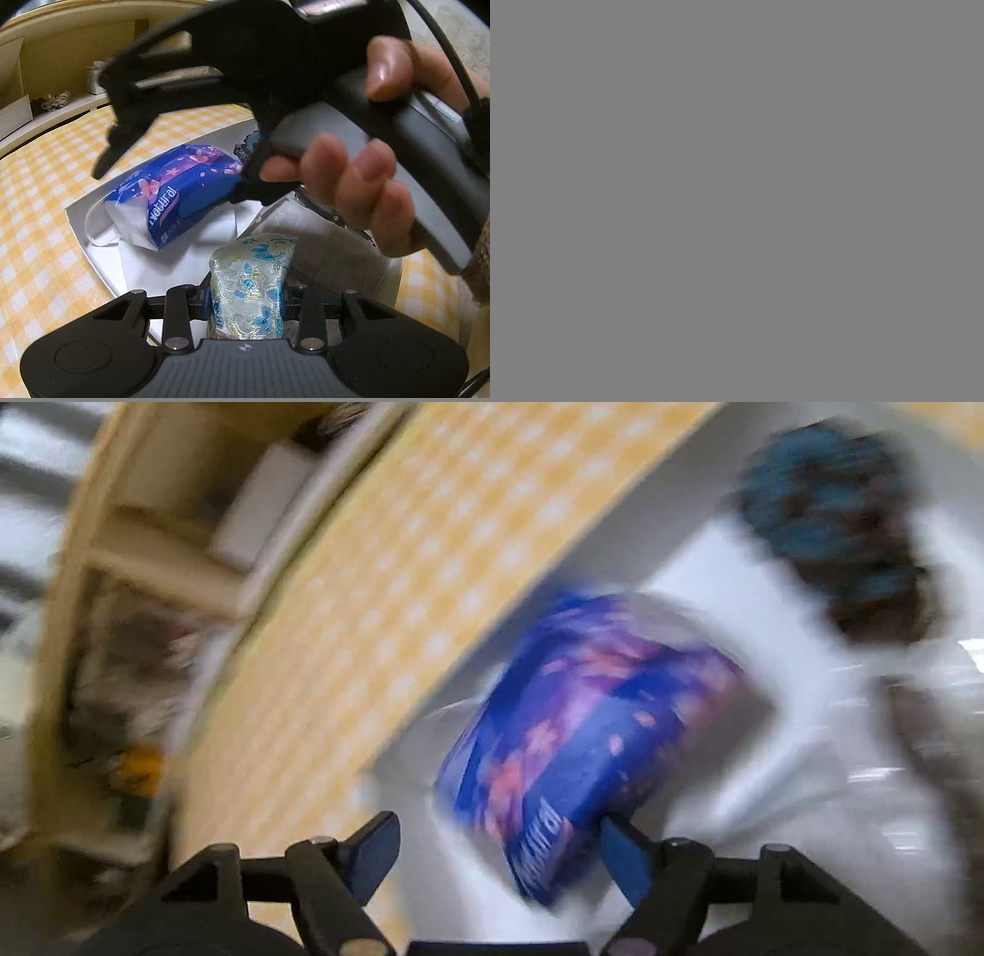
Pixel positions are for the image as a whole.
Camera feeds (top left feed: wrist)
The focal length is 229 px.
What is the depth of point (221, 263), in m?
0.120
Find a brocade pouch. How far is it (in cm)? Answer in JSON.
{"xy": [251, 288], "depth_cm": 11.0}
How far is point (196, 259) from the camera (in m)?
0.207
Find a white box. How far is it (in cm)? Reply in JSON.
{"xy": [92, 220], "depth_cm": 19.8}
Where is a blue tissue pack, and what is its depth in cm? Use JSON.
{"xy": [178, 190], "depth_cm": 17.6}
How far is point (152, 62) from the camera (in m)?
0.076
